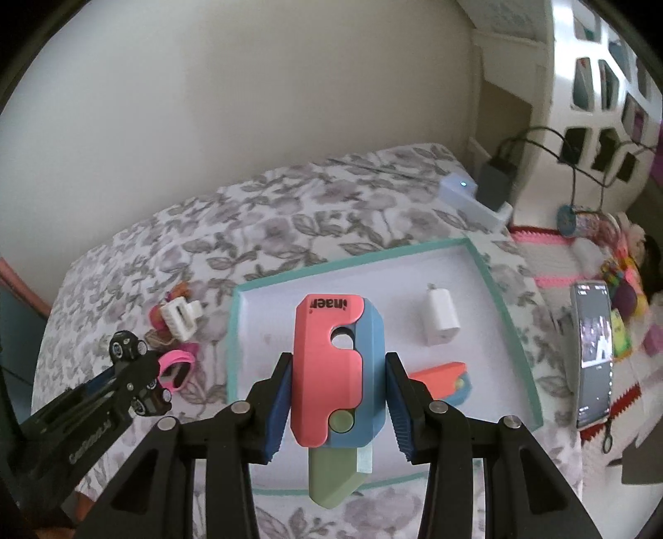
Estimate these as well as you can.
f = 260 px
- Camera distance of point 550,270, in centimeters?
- 27.5 cm
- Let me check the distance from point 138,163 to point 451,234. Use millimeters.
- 697 mm
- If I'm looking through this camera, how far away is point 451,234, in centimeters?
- 31.9 cm
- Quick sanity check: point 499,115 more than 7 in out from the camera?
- Yes
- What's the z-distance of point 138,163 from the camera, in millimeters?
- 426 mm
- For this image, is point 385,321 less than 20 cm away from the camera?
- No
